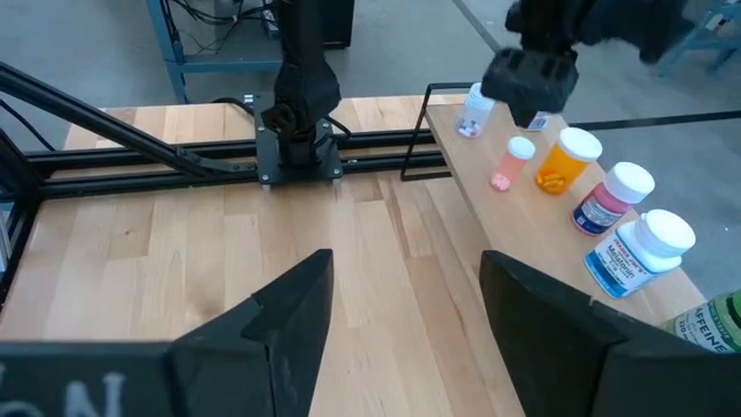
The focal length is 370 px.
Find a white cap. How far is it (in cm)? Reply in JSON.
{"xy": [629, 183], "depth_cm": 35.1}
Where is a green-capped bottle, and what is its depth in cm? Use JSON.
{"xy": [709, 326], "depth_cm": 28.1}
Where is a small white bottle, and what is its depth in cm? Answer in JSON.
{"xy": [475, 125], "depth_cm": 46.5}
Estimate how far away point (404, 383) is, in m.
0.421
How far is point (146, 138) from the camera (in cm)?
47.9
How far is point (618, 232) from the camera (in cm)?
33.6
